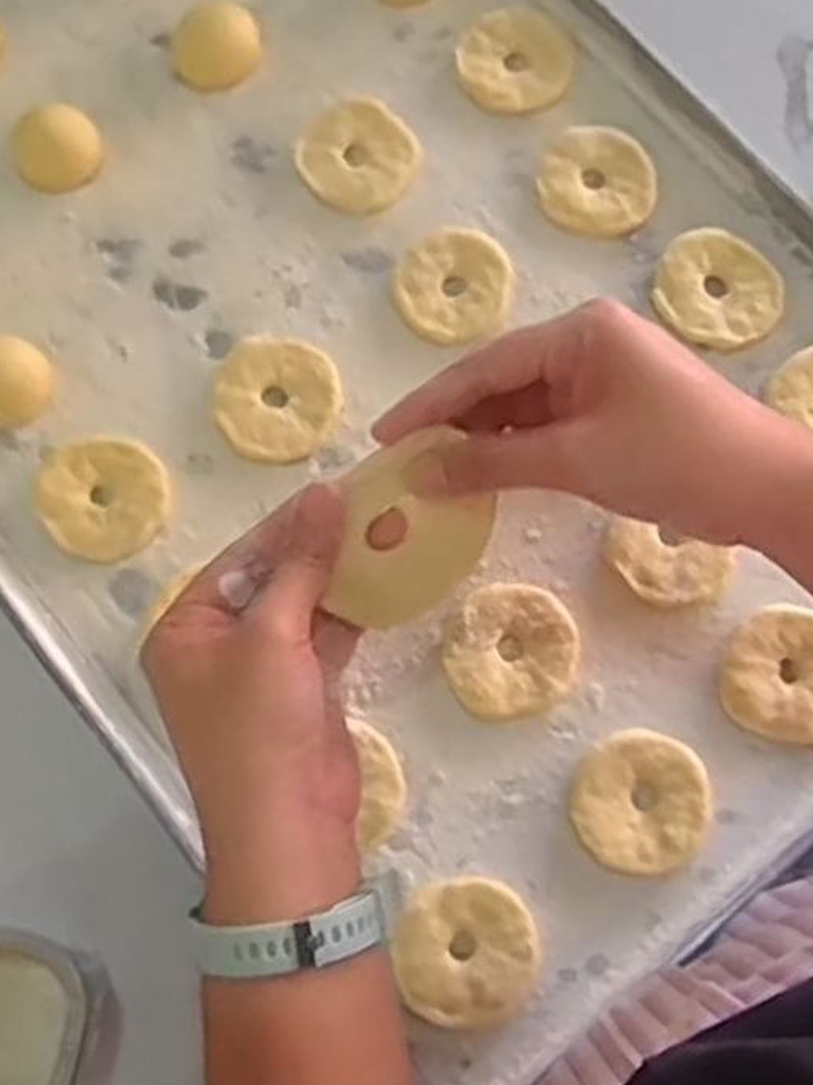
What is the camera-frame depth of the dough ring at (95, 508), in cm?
52.1
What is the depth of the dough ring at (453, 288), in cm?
55.0
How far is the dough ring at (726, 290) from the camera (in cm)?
54.8
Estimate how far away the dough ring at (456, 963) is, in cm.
46.6
